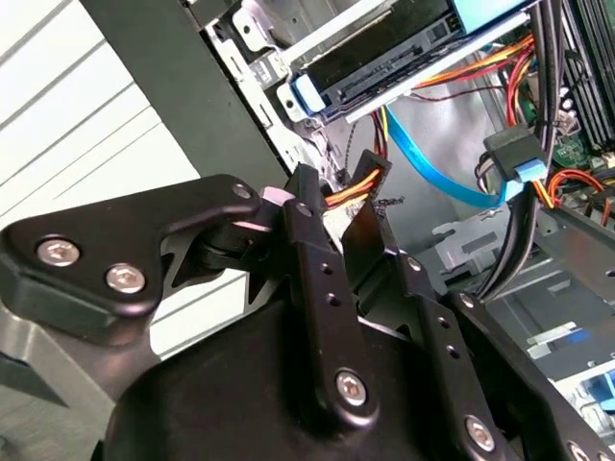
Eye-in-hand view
(1) Of point 543,324 and point 600,302, which lies nearer to the camera? Return JSON.
Solution: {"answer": "point 600,302"}
(2) Please report the distance between the lens and point 495,204. [m] Return JSON.
Solution: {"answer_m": 0.166}
(3) i need the depth for point 344,44
[m] Return JSON.
Solution: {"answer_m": 0.166}
